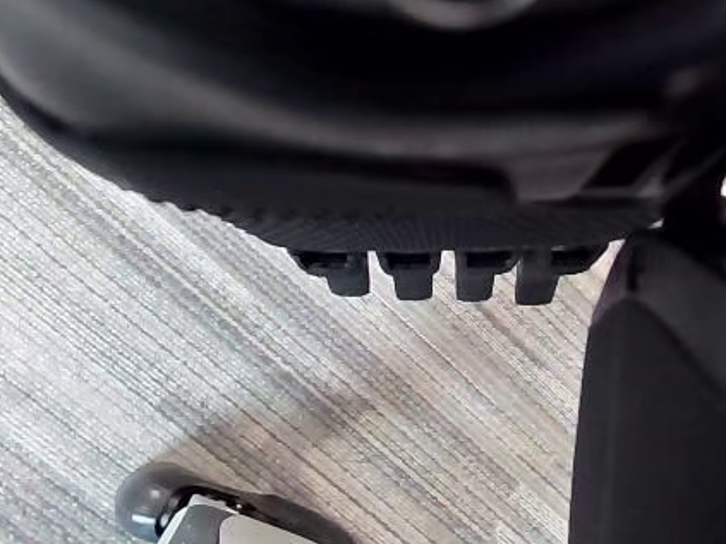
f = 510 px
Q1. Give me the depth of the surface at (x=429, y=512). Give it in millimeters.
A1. 433 millimeters

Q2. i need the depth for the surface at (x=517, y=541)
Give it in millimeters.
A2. 440 millimeters

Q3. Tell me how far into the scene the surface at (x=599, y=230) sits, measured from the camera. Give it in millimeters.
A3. 60 millimeters

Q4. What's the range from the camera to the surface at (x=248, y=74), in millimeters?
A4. 50 millimeters

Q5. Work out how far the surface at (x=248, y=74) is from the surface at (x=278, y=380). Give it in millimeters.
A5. 413 millimeters

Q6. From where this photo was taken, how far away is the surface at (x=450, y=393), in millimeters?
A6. 463 millimeters

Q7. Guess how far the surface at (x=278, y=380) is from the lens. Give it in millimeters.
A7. 443 millimeters

